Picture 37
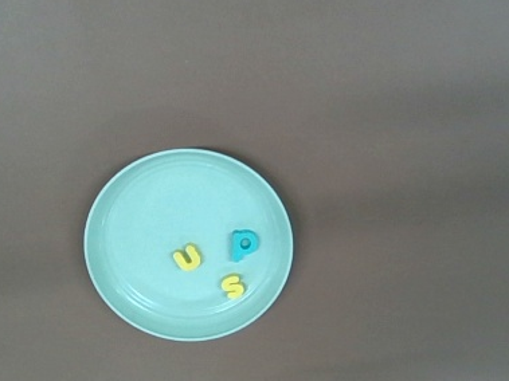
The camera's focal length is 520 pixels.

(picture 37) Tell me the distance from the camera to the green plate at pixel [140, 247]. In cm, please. 51.4 centimetres.
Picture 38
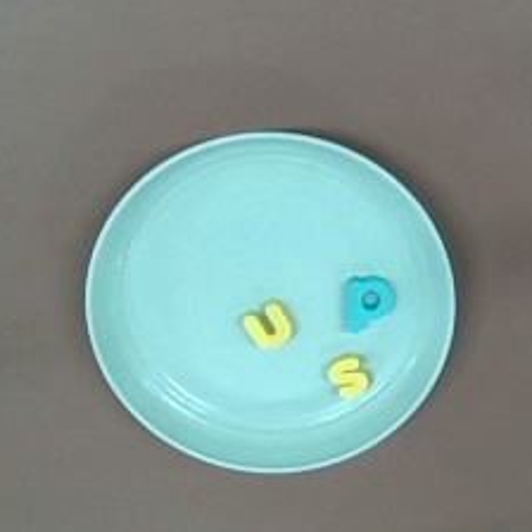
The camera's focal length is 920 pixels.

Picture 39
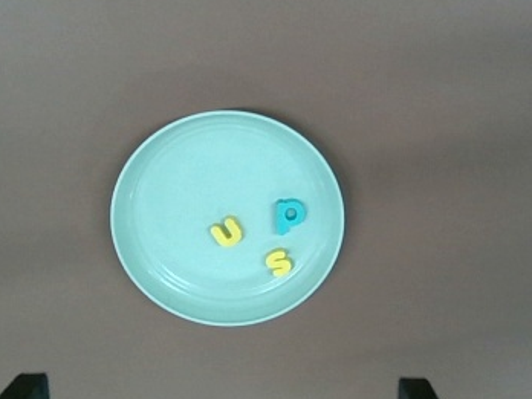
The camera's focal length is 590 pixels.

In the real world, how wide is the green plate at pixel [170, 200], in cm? 19.8 centimetres.
